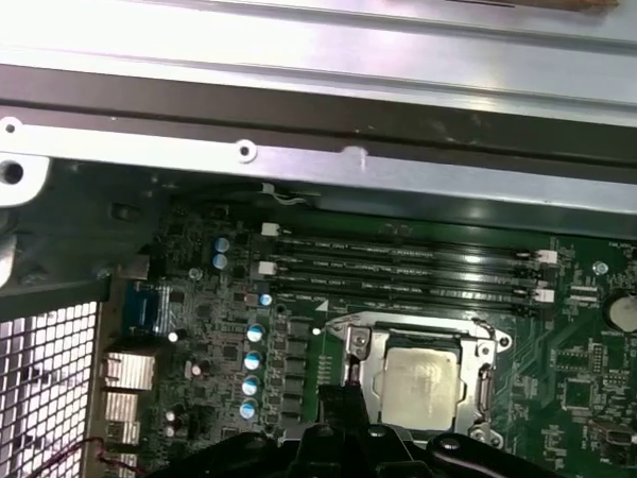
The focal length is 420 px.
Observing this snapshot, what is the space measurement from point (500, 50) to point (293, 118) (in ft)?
0.768

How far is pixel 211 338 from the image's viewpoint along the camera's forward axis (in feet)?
0.767

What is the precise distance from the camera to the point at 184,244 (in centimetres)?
23.5

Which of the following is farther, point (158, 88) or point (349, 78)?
point (349, 78)

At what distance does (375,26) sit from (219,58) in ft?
0.328

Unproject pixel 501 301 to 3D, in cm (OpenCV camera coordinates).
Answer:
(10.2, 3.5, 23.5)

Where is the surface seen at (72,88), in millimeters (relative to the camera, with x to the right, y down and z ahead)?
(-51, -31, 87)

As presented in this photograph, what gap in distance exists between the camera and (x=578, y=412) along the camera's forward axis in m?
0.236

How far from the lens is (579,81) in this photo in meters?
0.265

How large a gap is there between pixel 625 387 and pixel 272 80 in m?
0.274

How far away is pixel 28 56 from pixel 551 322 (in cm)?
35.2

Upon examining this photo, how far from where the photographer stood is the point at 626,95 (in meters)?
0.266

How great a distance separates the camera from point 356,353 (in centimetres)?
23.2

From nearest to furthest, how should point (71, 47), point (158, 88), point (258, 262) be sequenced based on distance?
point (158, 88)
point (258, 262)
point (71, 47)

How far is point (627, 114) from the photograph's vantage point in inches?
10.50

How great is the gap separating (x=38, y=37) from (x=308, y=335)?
0.247 metres

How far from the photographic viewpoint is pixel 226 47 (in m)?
0.261

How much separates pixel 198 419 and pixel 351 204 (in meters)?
0.145

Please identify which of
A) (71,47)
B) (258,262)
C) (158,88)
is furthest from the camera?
(71,47)

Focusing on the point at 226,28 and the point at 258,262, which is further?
the point at 226,28

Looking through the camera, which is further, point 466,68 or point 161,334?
point 466,68

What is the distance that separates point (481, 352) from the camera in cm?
23.0

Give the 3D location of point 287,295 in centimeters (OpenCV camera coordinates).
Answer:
(-1.7, 3.2, 23.5)
